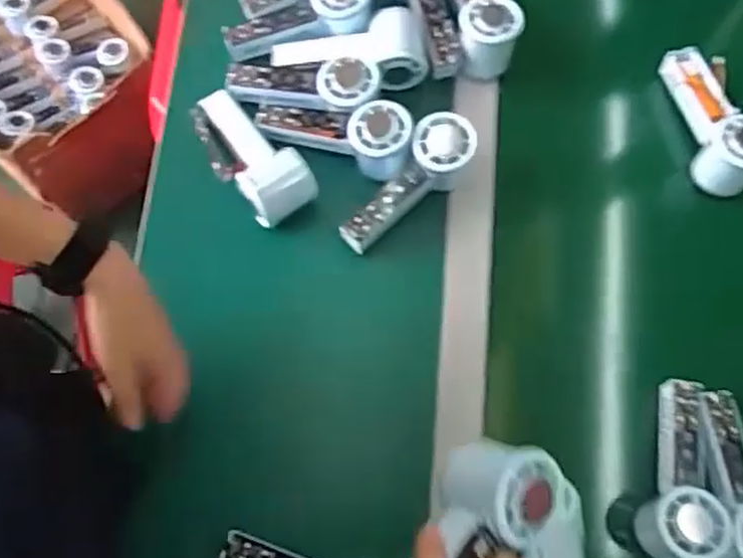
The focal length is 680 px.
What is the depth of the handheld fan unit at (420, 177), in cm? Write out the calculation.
Opposite edges: (463, 117), (360, 255)
Real size ≈ 16.5 cm
Size in the image = √((463 - 360)² + (255 - 117)²) = 172 px
Depth = focal length · real size / size in the image = 680 · 16.5 / 172 = 65.2 cm
